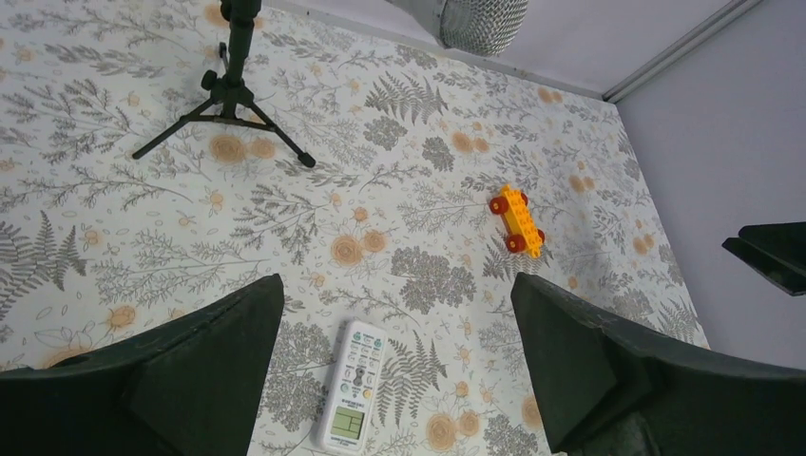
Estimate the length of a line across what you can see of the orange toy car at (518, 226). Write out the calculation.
Actual size ≈ 11.6 cm
Edge pixels: (501, 189), (533, 258)
Apparent size = √((533 - 501)² + (258 - 189)²) = 76 px
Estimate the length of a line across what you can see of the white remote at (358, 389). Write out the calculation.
Actual size ≈ 4.6 cm
Edge pixels: (332, 383), (374, 393)
Apparent size = √((374 - 332)² + (393 - 383)²) = 43 px
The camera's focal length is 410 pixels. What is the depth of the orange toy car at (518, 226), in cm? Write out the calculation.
Depth = focal length · actual size / apparent size = 410 · 11.6 / 76 = 62.6 cm
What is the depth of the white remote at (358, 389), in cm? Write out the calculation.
Depth = focal length · actual size / apparent size = 410 · 4.6 / 43 = 43.9 cm
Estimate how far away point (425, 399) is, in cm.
47.4
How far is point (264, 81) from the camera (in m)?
0.532
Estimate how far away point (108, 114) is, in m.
0.425
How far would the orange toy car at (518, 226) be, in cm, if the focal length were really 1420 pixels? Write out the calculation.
Depth = focal length · actual size / apparent size = 1420 · 11.6 / 76 = 216.7 cm
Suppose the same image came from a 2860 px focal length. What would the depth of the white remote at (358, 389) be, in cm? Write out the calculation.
Depth = focal length · actual size / apparent size = 2860 · 4.6 / 43 = 306.0 cm
